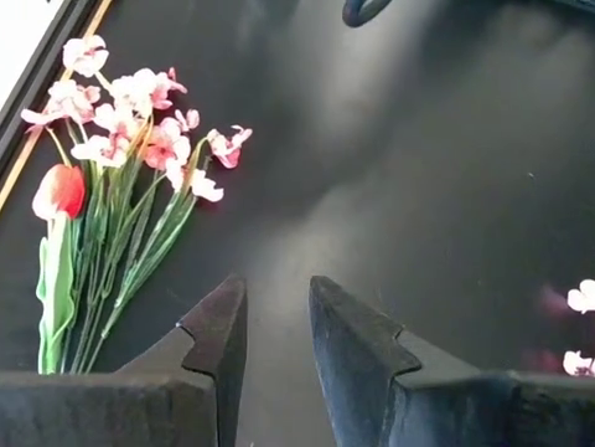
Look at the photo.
How much further along its pointing direction must the tool tip go to reach the level of the red tulip at pixel (60,193)?
=> 17.9 centimeters.
